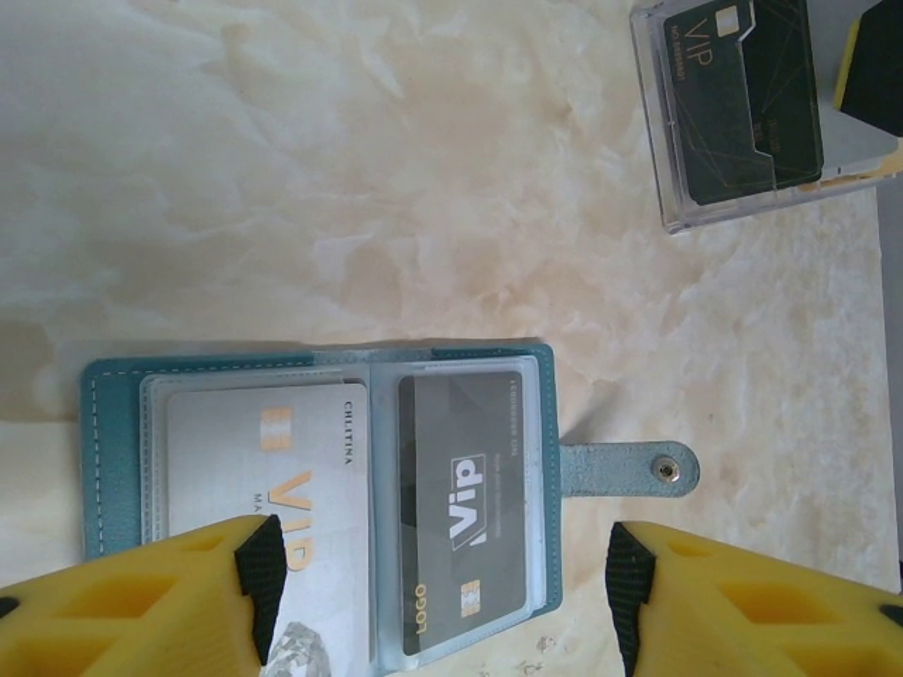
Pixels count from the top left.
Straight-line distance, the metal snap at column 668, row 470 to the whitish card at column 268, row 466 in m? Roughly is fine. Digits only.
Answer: 0.15
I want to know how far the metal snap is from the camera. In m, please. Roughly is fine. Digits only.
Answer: 0.22
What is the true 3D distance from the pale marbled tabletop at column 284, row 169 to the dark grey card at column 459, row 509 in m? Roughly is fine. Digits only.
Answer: 0.12
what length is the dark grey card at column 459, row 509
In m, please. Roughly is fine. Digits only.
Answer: 0.09
